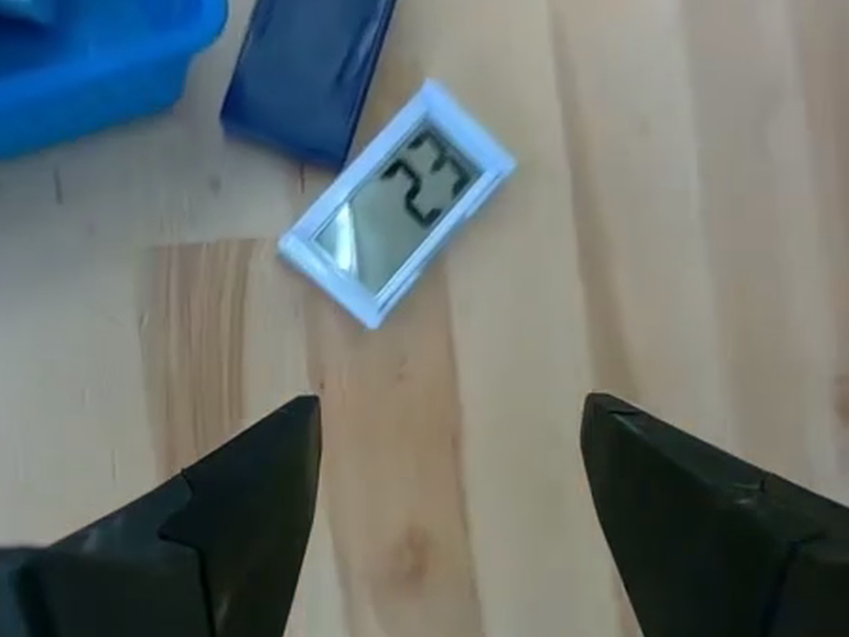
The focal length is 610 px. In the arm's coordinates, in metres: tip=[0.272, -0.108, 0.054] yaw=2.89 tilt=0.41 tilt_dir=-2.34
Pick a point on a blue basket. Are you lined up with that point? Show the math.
Blue basket: at (40, 83)
Going straight down, the gripper lands at: (386, 380)
Error right in the image ≈ -0.073 m
Error up in the image ≈ 0.060 m
Image right, in the arm's axes = (cos(yaw), sin(yaw)) = (cos(2.89), sin(2.89)) = (-0.969, 0.249)
Image up, in the arm's axes = (-sin(yaw), cos(yaw)) = (-0.249, -0.969)
Move = error right × image right + error up × image up = -0.073 × (-0.969, 0.249) + 0.060 × (-0.249, -0.969) = (0.056, -0.076) m
Goal = tip + move = (0.272, -0.108) + (0.056, -0.076) = (0.328, -0.184) m
Length of the move = √(0.056² + (-0.076)²) = 0.094 m
Lined up (within 0.02 m)? 0.094 ≥ 0.02, so no
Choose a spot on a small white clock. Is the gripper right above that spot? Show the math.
Small white clock: at (365, 239)
Going straight down, the gripper lands at: (386, 380)
Error right in the image ≈ -0.009 m
Error up in the image ≈ 0.039 m
Image right, in the arm's axes = (cos(yaw), sin(yaw)) = (cos(2.89), sin(2.89)) = (-0.969, 0.249)
Image up, in the arm's axes = (-sin(yaw), cos(yaw)) = (-0.249, -0.969)
Move = error right × image right + error up × image up = -0.009 × (-0.969, 0.249) + 0.039 × (-0.249, -0.969) = (-0.001, -0.040) m
Goal = tip + move = (0.272, -0.108) + (-0.001, -0.040) = (0.271, -0.148) m
Length of the move = √((-0.001)² + (-0.040)²) = 0.040 m
Lined up (within 0.02 m)? 0.040 ≥ 0.02, so no
